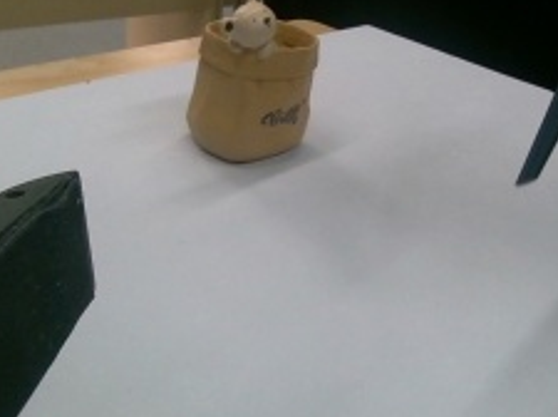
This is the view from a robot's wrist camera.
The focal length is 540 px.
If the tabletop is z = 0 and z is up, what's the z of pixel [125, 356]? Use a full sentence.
Measured up from the tabletop, pixel [125, 356] is at 0.0 inches.
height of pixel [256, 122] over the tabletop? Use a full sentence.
Pixel [256, 122] is 1.2 inches above the tabletop.
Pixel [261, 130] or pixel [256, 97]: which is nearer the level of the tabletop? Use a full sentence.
The one that's lower is pixel [261, 130].
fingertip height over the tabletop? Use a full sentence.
To bring its tips level with the tabletop, the hand must descend 4.9 inches.
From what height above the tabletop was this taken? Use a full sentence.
The camera is 7.2 inches above the tabletop.
